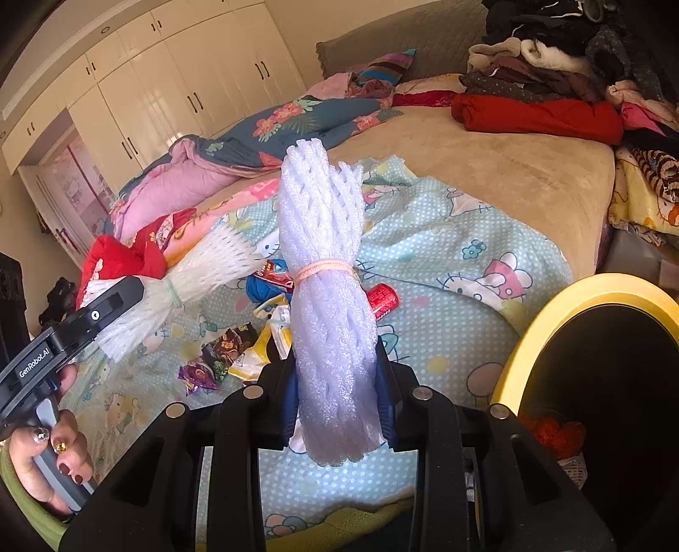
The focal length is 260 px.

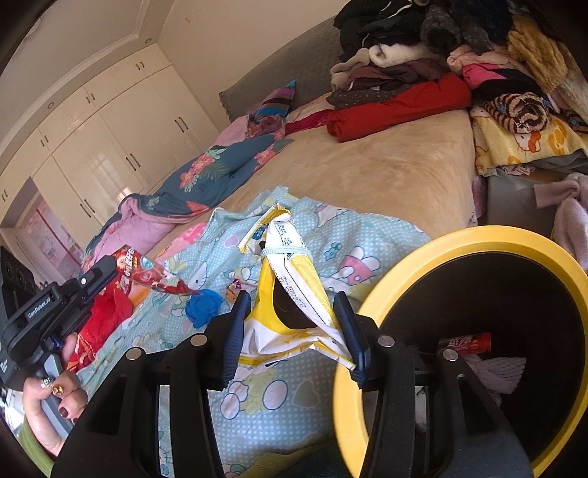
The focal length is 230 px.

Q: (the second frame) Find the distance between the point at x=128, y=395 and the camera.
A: 0.044 metres
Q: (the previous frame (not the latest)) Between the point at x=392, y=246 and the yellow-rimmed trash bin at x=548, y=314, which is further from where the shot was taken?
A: the point at x=392, y=246
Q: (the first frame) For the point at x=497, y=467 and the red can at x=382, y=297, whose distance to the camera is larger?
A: the red can at x=382, y=297
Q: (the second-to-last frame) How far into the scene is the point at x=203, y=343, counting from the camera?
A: 0.315 metres
